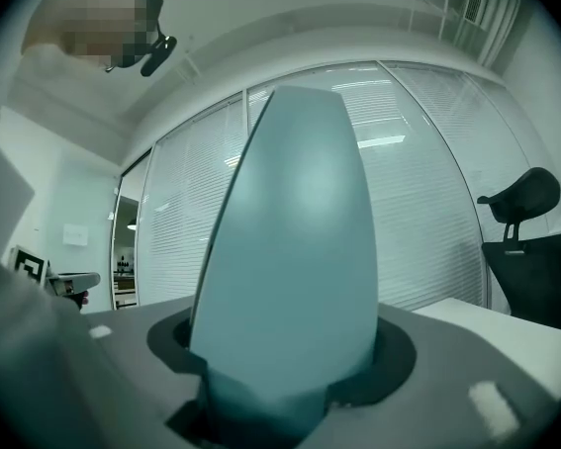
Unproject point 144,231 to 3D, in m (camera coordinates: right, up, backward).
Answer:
(-1.026, -0.062, -0.901)

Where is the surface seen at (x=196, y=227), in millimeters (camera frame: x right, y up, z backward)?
(-461, -21, -756)

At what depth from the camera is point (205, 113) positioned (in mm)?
975

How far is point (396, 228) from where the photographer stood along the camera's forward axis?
49.8cm

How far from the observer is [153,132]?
3.858 ft

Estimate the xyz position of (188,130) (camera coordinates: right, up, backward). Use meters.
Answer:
(-0.763, 0.783, -0.995)

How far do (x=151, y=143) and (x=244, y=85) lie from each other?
3.588 feet

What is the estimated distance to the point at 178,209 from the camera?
0.828 metres

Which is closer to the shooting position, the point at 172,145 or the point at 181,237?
the point at 181,237

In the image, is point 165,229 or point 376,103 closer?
point 376,103

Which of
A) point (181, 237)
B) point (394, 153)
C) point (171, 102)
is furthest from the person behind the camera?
point (171, 102)

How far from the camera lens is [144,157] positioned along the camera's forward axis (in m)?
1.216

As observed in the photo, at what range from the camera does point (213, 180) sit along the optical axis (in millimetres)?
785

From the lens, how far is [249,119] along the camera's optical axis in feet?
2.614

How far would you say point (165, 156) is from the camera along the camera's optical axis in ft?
3.316

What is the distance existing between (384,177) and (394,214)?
0.159 m

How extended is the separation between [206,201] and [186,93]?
5.003 ft

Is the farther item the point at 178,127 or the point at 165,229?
the point at 178,127

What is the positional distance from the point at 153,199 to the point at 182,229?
1.594 ft

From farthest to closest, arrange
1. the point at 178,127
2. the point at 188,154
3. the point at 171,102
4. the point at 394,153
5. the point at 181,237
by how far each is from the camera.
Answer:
1. the point at 171,102
2. the point at 178,127
3. the point at 188,154
4. the point at 181,237
5. the point at 394,153

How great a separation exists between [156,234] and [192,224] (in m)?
0.369

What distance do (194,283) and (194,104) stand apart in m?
1.499

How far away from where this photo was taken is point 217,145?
838 mm
